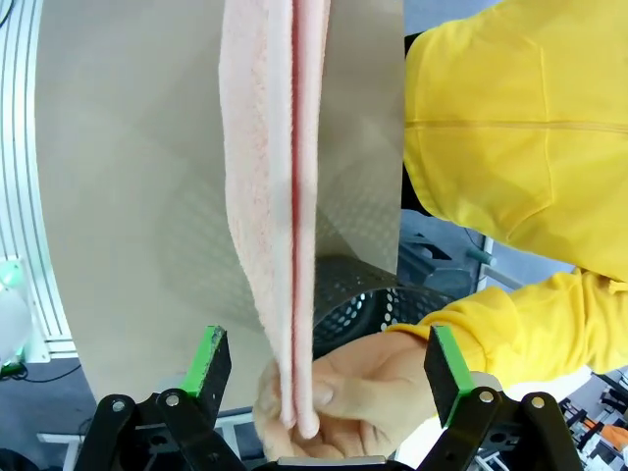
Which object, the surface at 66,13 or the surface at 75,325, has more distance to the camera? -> The surface at 75,325
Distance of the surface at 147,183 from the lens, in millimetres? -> 474mm
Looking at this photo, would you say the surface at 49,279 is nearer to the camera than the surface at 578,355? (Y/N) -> N
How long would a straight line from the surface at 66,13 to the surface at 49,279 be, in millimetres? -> 501mm
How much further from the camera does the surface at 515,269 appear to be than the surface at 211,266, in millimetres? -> 1482mm
